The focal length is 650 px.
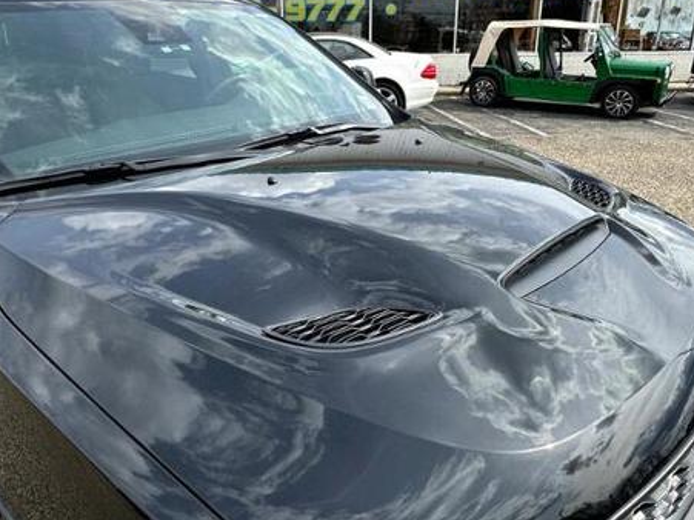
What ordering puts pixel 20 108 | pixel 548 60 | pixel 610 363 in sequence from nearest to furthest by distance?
pixel 610 363
pixel 20 108
pixel 548 60

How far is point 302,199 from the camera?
5.03 ft

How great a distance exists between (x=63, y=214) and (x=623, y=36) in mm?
17495

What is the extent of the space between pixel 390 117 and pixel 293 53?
1.68 ft

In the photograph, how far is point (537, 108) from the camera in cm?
1229

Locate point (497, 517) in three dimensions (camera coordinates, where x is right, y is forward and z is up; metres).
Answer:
(0.20, 0.89, -0.35)

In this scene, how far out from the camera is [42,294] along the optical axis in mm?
1254

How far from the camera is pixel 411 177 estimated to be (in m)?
1.74

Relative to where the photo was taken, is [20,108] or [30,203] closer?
[30,203]

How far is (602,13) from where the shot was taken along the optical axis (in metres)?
15.9

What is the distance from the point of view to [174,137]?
1.94 meters

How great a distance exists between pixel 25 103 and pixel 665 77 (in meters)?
11.1

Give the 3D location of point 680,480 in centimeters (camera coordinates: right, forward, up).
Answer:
(57, 112, -37)

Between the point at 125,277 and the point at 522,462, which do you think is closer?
the point at 522,462

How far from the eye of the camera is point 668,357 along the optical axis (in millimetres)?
1202

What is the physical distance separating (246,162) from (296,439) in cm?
105

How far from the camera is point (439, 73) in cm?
1578

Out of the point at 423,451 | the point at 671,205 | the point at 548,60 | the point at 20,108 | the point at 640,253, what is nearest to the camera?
the point at 423,451

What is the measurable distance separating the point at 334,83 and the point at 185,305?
1.64 meters

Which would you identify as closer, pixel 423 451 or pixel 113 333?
pixel 423 451

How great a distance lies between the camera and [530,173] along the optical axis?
1931 mm

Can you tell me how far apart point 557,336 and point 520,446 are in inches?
10.7

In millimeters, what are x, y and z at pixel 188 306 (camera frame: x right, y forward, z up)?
(-289, 1168, -84)
